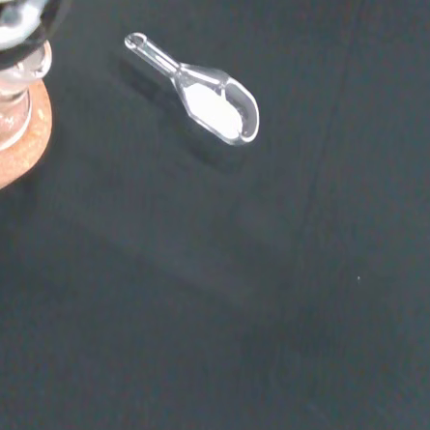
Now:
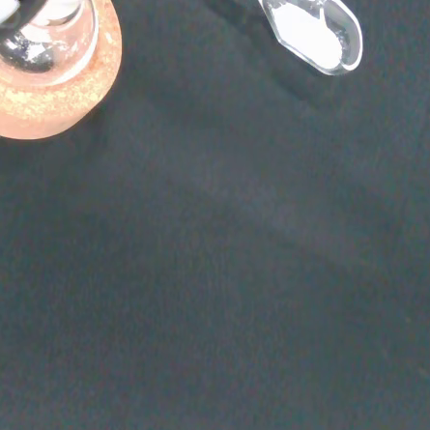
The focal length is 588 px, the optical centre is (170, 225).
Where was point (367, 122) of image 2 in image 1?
[265, 184]
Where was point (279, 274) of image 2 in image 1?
[188, 317]
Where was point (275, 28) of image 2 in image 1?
[186, 104]
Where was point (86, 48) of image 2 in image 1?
[22, 123]
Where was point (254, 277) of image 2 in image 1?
[166, 320]
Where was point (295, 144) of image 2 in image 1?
[203, 203]
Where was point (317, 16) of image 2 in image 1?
[220, 96]
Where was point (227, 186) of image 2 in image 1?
[143, 239]
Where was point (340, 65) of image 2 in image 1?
[240, 137]
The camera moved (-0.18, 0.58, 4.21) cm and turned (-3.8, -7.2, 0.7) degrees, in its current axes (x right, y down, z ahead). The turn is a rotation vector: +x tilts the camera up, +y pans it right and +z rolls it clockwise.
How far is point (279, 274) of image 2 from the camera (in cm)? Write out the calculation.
Same point in image 1: (188, 317)
Lens distortion: small
With the camera's turn undone = (188, 317) rotated by (3.8, 7.2, -0.7) degrees = (263, 278)
Parallax in x = 263 − 279 = -16 px
Pixels from centre = 263 − 170 = 93 px
Depth = (focal length × move right − pixels from centre × move ahead) / parallax = (588 × (-0.18) − 93 × 4.21) / (-16) = (-105.84 − 391.53) / (-16) = -497.37 / (-16) = 31.1 cm
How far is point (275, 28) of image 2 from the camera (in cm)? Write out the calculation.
Same point in image 1: (186, 104)
Lens distortion: small
With the camera's turn undone = (186, 104) rotated by (3.8, 7.2, -0.7) degrees = (260, 60)
Parallax in y = 60 − 28 = 32 px
Pixels from centre = 60 − 225 = -165 px
Depth = (focal length × move down − pixels from centre × move ahead) / parallax = (588 × 0.58 − (-165) × 4.21) / 32 = (341.04 − (-694.65)) / 32 = 1035.69 / 32 = 32.4 cm
